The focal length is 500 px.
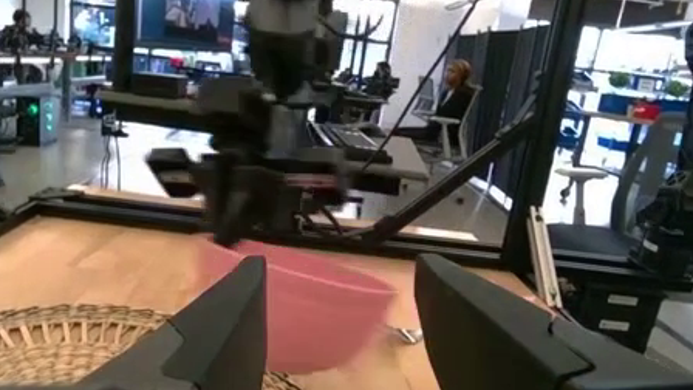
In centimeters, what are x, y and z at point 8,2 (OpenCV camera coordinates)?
(-320.5, -183.0, 436.5)

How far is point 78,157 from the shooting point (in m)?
4.236

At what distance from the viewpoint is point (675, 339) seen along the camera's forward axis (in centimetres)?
282.7

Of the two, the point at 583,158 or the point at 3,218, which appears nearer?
the point at 3,218

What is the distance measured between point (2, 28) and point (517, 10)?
4788 millimetres

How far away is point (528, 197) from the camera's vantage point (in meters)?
0.777

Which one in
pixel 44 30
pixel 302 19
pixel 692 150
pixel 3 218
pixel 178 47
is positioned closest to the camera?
pixel 302 19

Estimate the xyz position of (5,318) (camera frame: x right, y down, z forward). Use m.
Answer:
(-0.312, 0.113, 0.426)

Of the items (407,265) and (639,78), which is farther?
(639,78)

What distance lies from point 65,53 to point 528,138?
16.720ft

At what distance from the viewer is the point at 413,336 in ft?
1.758

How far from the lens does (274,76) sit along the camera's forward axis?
0.424 metres

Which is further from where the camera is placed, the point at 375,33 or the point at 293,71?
the point at 375,33

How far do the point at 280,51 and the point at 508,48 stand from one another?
343.5cm

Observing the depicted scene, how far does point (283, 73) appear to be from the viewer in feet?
1.387

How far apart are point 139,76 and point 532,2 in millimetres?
4288

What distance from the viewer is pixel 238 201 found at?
39.6cm

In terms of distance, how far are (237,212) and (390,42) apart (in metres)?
4.742

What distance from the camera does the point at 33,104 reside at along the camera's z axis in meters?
4.409

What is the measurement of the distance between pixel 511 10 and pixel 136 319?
486.8cm

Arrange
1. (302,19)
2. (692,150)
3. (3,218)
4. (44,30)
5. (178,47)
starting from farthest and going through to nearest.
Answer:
(44,30) > (178,47) > (692,150) > (3,218) > (302,19)

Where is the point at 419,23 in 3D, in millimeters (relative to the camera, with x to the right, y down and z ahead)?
(694, -1654, 4904)

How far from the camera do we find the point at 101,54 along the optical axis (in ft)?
16.376
